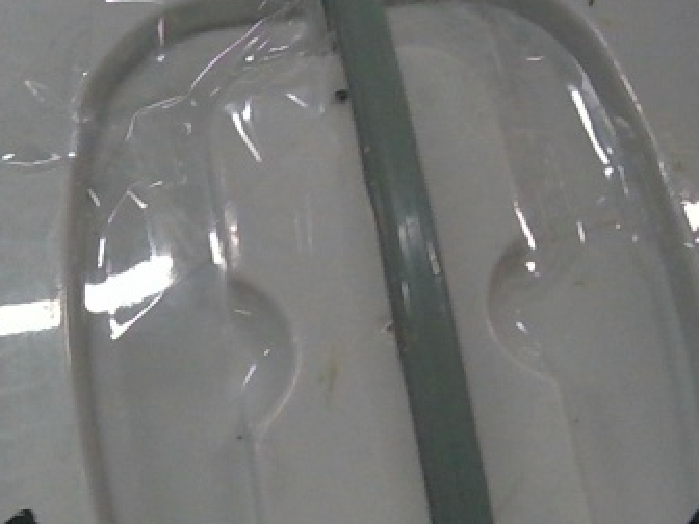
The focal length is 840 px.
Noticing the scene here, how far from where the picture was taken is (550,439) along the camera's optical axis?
0.433 feet

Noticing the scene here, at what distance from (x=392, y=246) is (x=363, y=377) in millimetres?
21

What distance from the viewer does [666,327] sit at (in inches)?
5.66

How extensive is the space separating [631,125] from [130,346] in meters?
0.096

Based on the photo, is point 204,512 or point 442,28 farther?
point 442,28

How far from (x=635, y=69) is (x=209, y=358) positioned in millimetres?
95

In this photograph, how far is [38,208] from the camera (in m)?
0.134

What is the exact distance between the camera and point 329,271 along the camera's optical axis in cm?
13.2

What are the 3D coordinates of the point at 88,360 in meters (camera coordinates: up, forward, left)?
(-0.015, 0.127, 0.041)

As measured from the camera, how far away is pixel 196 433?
0.124 meters

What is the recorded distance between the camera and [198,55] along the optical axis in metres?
0.143

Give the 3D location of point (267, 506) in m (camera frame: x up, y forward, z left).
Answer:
(-0.037, 0.122, 0.012)

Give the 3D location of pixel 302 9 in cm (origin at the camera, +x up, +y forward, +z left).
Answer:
(4.3, 14.7, 0.8)

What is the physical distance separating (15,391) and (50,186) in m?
0.034

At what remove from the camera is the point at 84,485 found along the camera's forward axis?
0.121 metres

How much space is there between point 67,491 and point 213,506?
2.2 cm

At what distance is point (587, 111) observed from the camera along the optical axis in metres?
0.155

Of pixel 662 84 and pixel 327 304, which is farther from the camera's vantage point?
pixel 662 84

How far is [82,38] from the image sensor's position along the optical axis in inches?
5.67

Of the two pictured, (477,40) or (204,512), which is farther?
(477,40)

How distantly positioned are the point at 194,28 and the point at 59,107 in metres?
0.026
